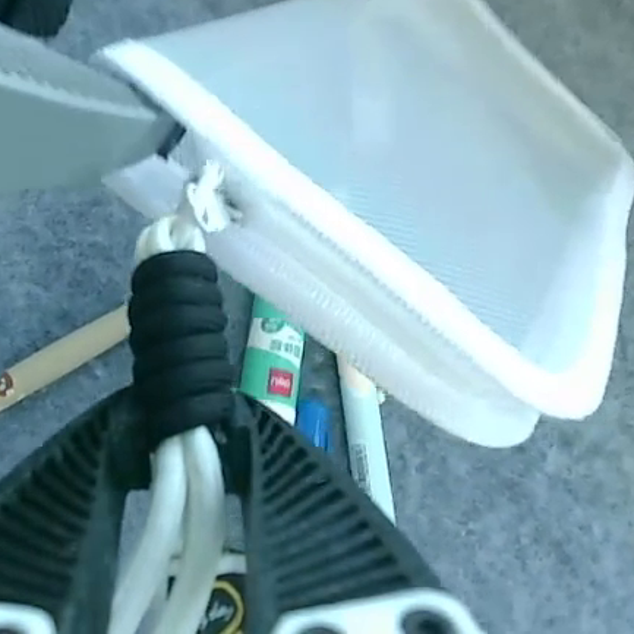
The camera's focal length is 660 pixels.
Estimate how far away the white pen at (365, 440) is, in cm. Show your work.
True size ≈ 1.2 cm
Edge pixels: (347, 442), (384, 438)
Apparent size = √((384 − 347)² + (442 − 438)²) = 37 px
Depth = focal length × true size / apparent size = 660 × 1.2 / 37 = 21.4 cm
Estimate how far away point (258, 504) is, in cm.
9.5
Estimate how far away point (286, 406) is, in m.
0.212
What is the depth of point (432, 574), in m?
0.082
